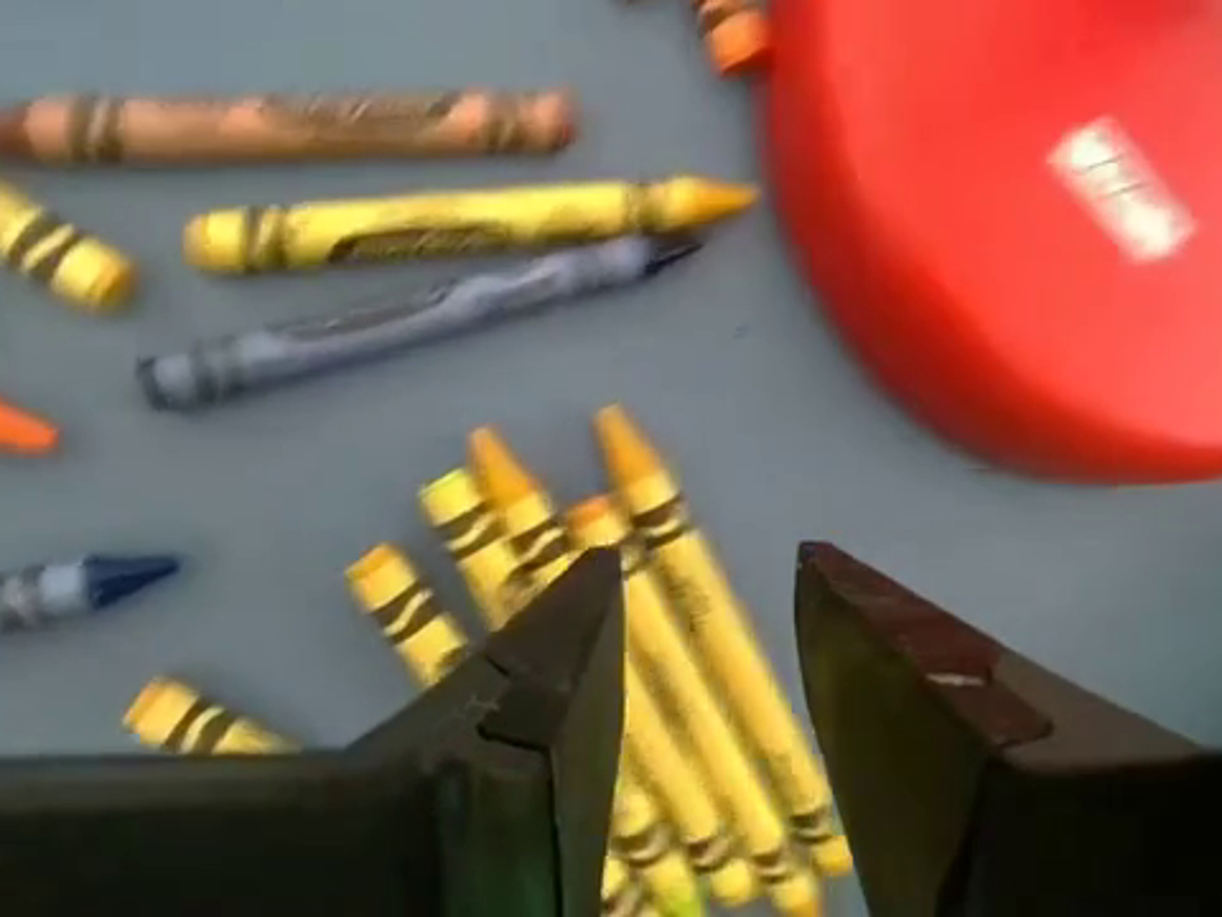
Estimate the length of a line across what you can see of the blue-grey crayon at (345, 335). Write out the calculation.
Actual span ≈ 9.0 cm
Edge pixels: (144, 390), (692, 241)
Span in the image = √((692 - 144)² + (390 - 241)²) = 568 px
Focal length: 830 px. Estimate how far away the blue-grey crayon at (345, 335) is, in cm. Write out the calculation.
Depth = focal length · actual span / span in the image = 830 · 9.0 / 568 = 13.2 cm
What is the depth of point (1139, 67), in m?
0.14
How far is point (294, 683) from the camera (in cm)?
13.0
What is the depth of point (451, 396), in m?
0.14
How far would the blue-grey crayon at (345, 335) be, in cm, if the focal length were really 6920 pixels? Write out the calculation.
Depth = focal length · actual span / span in the image = 6920 · 9.0 / 568 = 109.6 cm
